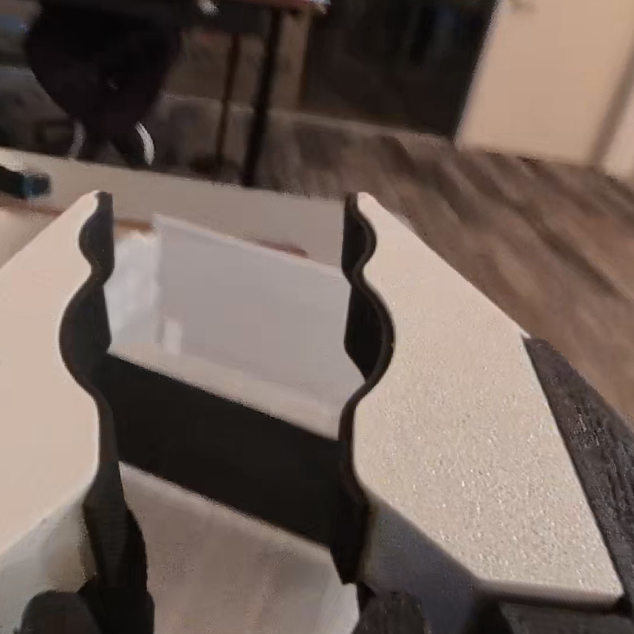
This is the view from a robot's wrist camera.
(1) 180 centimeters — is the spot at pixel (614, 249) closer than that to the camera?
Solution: no
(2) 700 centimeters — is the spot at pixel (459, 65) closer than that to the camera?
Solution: yes
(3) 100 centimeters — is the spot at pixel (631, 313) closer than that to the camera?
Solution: no
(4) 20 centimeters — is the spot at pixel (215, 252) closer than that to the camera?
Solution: no
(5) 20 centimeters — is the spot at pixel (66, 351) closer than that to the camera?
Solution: yes
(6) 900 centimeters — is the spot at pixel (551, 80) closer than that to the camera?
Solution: yes
